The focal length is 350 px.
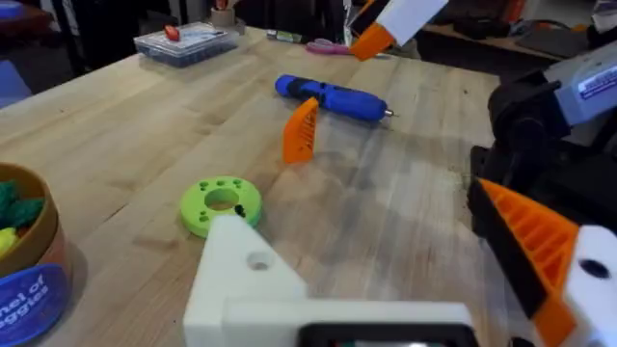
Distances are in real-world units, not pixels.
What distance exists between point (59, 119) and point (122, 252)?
0.314m

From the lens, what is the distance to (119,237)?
1.189 feet

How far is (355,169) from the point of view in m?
0.495

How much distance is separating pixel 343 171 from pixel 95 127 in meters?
0.373

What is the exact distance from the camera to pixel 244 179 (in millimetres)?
454

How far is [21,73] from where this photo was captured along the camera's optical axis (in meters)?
2.568

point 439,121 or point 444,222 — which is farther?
point 439,121

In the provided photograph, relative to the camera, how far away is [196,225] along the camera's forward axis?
36.0 cm

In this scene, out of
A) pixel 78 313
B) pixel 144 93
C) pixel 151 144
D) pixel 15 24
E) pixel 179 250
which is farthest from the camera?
pixel 15 24

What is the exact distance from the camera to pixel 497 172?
409mm

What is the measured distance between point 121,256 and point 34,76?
294.4 centimetres

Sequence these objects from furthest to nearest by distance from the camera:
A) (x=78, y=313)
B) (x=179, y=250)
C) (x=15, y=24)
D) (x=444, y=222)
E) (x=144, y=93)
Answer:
(x=15, y=24) → (x=144, y=93) → (x=444, y=222) → (x=179, y=250) → (x=78, y=313)

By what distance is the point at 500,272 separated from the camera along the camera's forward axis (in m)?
0.369

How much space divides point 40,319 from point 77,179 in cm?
20.8

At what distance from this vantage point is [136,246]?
13.98 inches

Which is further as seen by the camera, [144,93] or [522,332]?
[144,93]

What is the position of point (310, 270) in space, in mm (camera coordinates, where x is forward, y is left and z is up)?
(349, -5, -93)

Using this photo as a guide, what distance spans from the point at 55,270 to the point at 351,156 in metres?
0.375

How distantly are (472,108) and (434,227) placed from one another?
381 millimetres

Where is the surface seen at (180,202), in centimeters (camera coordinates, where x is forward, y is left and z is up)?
(38.0, 13.5, -2.8)

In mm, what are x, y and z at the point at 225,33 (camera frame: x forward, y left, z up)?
(815, 187, 334)

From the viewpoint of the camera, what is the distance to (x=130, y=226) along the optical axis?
37.6 centimetres

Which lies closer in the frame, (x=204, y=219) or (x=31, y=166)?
(x=204, y=219)
